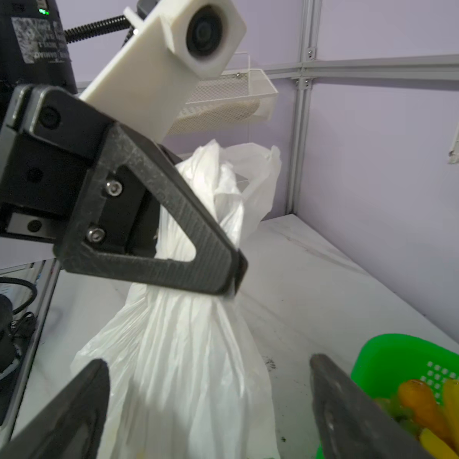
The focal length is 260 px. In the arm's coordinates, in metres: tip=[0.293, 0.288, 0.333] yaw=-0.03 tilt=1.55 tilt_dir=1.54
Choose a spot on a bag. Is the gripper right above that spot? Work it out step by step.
Bag: at (191, 407)
Spot straight below the gripper: (202, 369)
Error right in the image ≈ -0.004 m
Error up in the image ≈ -0.010 m
Image right, in the arm's axes = (cos(yaw), sin(yaw)) = (cos(-0.03), sin(-0.03)) = (1.000, -0.030)
Image up, in the arm's axes = (-sin(yaw), cos(yaw)) = (0.030, 1.000)
Move = error right × image right + error up × image up = -0.004 × (1.000, -0.030) + (-0.010) × (0.030, 1.000) = (-0.004, -0.010) m
Goal = tip + move = (0.293, 0.288) + (-0.004, -0.010) = (0.289, 0.278) m
Distance to move = √((-0.004)² + (-0.010)²) = 0.011 m
Lined up (within 0.02 m)? 0.011 < 0.02, so yes
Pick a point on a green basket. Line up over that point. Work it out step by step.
Green basket: at (397, 359)
Spot straight below the gripper: (202, 369)
Error right in the image ≈ 0.244 m
Error up in the image ≈ 0.156 m
Image right, in the arm's axes = (cos(yaw), sin(yaw)) = (cos(-0.03), sin(-0.03)) = (1.000, -0.030)
Image up, in the arm's axes = (-sin(yaw), cos(yaw)) = (0.030, 1.000)
Move = error right × image right + error up × image up = 0.244 × (1.000, -0.030) + 0.156 × (0.030, 1.000) = (0.249, 0.149) m
Goal = tip + move = (0.293, 0.288) + (0.249, 0.149) = (0.542, 0.437) m
Distance to move = √(0.249² + 0.149²) = 0.290 m
Lined up before moving (within 0.02 m)? 0.290 ≥ 0.02, so no
